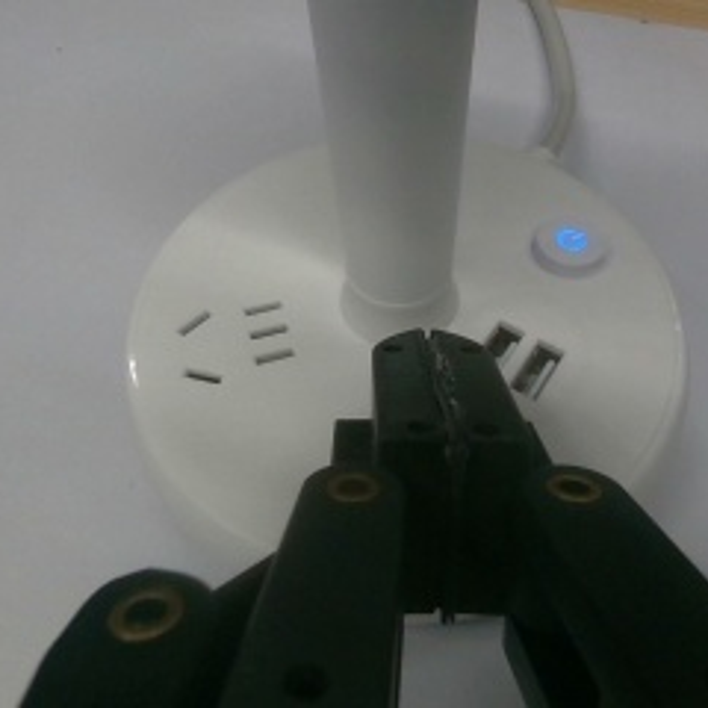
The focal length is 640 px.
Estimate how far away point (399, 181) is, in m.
0.08
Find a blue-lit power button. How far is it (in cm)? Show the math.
Location: (567, 246)
Edge pixels: (536, 233), (599, 265)
Span in pixels = sqrt((599 - 536)^2 + (265 - 233)^2) = 71 px
True span ≈ 1.5 cm
Distance = focal length * true span / span in pixels = 640 * 1.5 / 71 = 13.5 cm
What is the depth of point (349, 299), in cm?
12.8
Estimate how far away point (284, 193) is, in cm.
15.4
